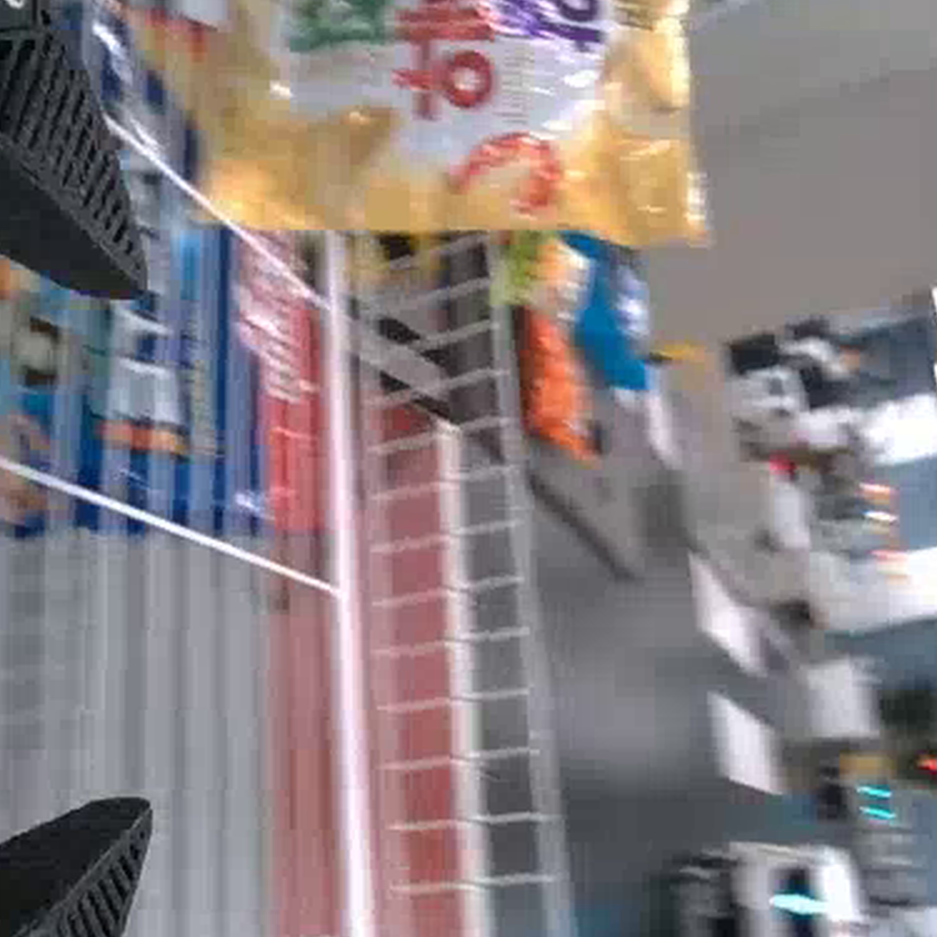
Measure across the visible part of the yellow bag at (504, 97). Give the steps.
True span ≈ 25.2 cm
Opposite edges: (181, 97), (688, 97)
Apparent span = 688 - 181 = 507 px
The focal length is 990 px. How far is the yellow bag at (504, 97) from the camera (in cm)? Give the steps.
Depth = focal length * true span / apparent span = 990 * 25.2 / 507 = 49.2 cm
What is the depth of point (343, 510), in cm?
50.5
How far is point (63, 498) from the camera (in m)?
0.447
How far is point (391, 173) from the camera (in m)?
0.459
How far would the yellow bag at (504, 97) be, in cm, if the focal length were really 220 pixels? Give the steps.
Depth = focal length * true span / apparent span = 220 * 25.2 / 507 = 10.9 cm
